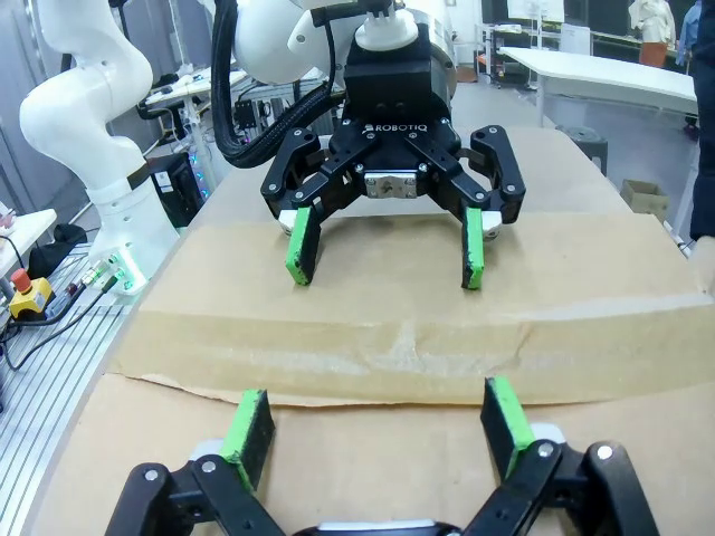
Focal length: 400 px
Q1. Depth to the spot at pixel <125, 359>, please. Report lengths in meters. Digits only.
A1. 0.193

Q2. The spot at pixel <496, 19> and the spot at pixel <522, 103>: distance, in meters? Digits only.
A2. 2.120

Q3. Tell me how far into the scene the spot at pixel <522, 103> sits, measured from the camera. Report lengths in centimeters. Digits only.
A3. 371.1

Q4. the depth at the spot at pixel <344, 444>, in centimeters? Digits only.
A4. 15.0

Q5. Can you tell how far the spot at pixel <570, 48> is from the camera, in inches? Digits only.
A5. 155.8

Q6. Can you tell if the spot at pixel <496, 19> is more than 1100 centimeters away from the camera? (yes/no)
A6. No

